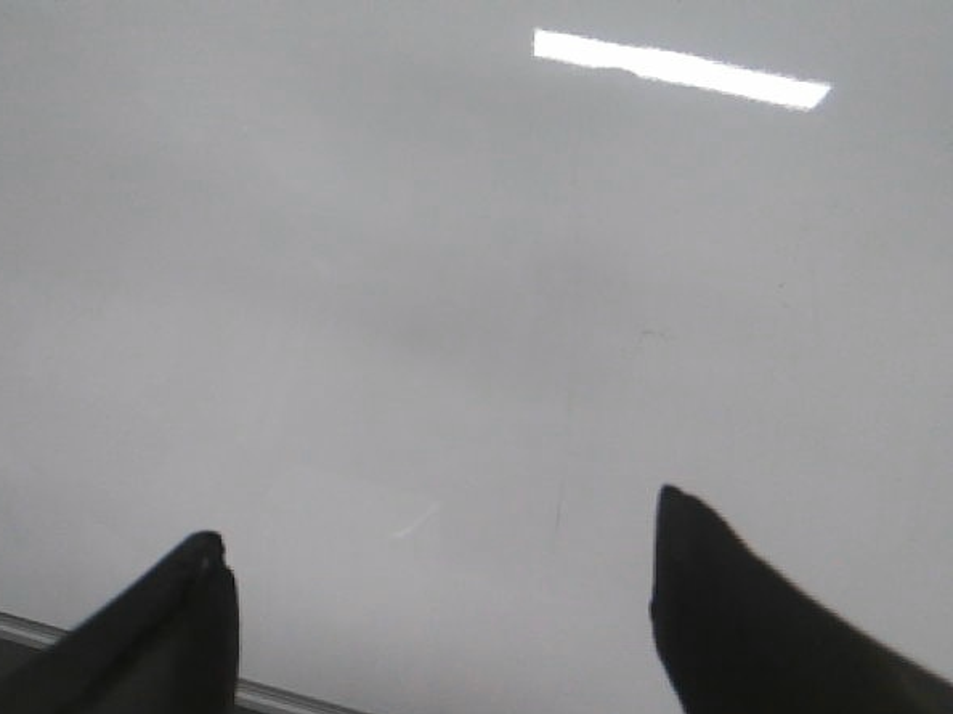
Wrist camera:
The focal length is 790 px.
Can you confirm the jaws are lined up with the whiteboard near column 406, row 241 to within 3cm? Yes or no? yes
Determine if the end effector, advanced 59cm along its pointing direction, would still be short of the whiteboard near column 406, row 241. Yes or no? no
